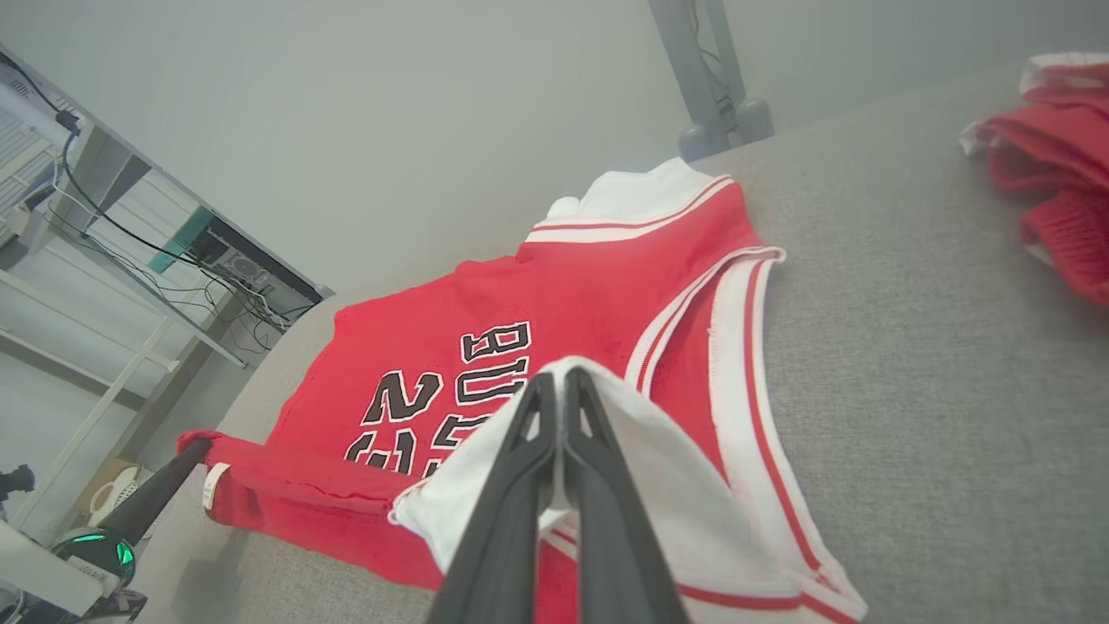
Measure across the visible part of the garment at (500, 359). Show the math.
Physical span ~ 36.8 cm
Endpoints: (277, 536), (729, 179)
Span in the image = sqrt((729 - 277)**2 + (536 - 179)**2) = 576 px
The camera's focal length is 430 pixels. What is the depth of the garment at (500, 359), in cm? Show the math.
Distance from the camera = focal length * physical span / span in the image = 430 * 36.8 / 576 = 27.5 cm
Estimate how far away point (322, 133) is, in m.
0.698
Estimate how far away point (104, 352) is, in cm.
170.1
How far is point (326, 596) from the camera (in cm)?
23.9
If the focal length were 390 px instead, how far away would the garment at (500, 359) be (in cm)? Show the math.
Distance from the camera = focal length * physical span / span in the image = 390 * 36.8 / 576 = 24.9 cm
